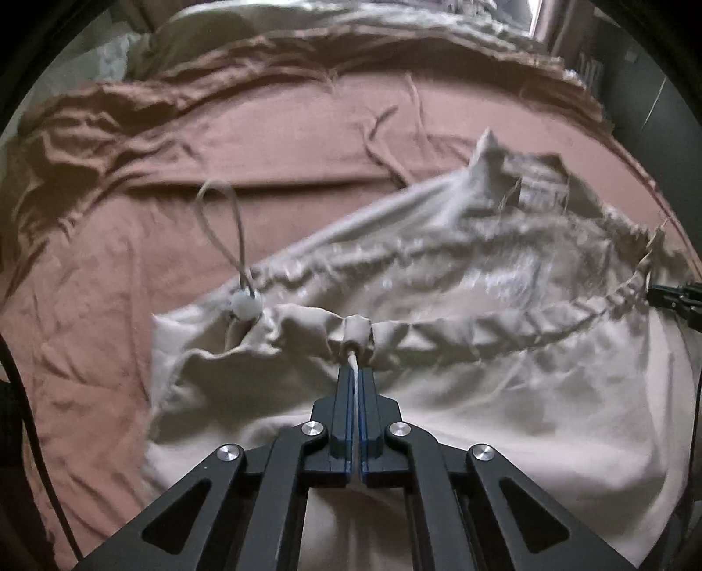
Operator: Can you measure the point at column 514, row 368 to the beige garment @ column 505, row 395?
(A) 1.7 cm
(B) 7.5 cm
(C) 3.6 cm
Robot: A
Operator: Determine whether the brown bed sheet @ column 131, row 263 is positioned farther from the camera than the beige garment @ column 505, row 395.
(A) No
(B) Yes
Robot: B
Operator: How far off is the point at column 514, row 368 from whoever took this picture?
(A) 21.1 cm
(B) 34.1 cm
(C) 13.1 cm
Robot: C
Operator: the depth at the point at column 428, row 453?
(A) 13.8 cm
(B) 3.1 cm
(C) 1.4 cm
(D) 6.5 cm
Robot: D
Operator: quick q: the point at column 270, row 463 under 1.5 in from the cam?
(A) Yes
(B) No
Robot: B
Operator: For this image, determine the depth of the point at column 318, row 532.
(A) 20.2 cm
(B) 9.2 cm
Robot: B
